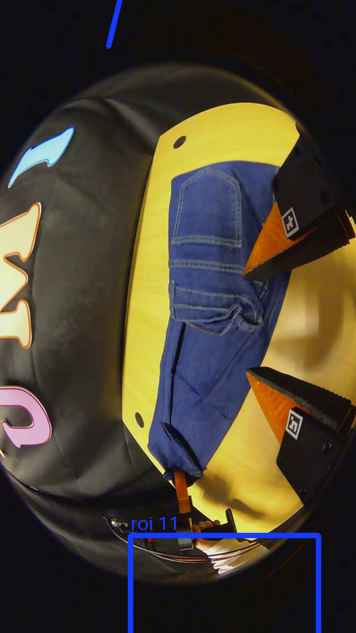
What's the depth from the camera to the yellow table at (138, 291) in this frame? 46.2 centimeters.
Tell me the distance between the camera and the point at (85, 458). 39.4 centimeters.
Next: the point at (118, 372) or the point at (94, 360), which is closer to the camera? The point at (94, 360).
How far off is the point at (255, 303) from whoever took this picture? 20.4 centimeters.
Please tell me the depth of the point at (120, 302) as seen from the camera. 46.9 centimeters.
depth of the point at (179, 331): 31.5 centimeters.
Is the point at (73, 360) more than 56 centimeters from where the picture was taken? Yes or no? No.
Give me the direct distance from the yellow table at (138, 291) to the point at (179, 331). 21.3 centimeters.
